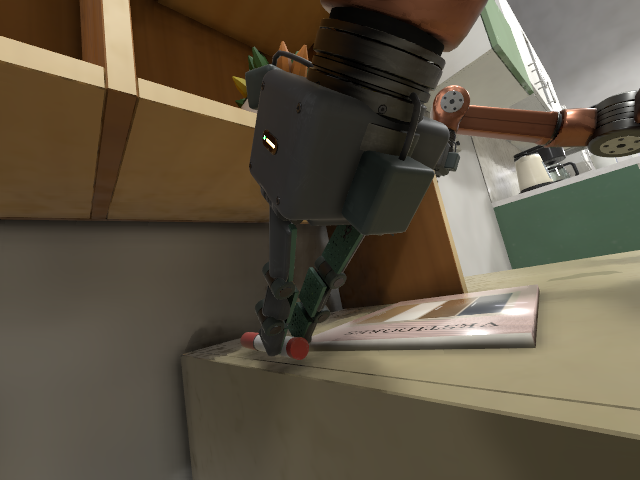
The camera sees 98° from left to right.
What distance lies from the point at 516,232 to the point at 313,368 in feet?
5.736

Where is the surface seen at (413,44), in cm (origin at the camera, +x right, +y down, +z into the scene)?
(3.7, -7.7, 11.0)

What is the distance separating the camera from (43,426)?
1.077ft

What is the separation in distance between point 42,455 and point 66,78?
413 mm

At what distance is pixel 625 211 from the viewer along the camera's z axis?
1.252 metres

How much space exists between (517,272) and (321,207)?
33.09 inches

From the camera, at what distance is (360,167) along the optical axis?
0.130m

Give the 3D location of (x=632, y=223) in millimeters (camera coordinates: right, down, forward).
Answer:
(1387, -73, 1237)

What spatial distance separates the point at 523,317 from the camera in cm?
20.9

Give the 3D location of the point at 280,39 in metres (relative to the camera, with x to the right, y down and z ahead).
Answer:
(-0.096, -0.488, 0.679)

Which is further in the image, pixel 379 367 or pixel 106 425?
pixel 106 425

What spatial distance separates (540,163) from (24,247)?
2065 mm

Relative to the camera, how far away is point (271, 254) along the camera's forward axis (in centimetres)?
17.8

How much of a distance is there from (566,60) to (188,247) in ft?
22.666

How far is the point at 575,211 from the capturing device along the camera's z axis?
137.6 cm

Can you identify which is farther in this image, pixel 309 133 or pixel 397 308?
pixel 397 308

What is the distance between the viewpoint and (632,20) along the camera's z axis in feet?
13.804

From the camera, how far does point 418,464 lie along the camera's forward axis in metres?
0.133

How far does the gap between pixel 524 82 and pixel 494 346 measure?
159.4 cm

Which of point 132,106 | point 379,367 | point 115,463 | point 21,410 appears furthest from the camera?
point 115,463

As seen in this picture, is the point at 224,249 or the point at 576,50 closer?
the point at 224,249

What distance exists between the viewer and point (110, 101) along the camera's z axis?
0.198 meters

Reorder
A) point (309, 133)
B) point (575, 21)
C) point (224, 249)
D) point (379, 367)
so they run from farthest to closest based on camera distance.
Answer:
point (575, 21)
point (224, 249)
point (379, 367)
point (309, 133)
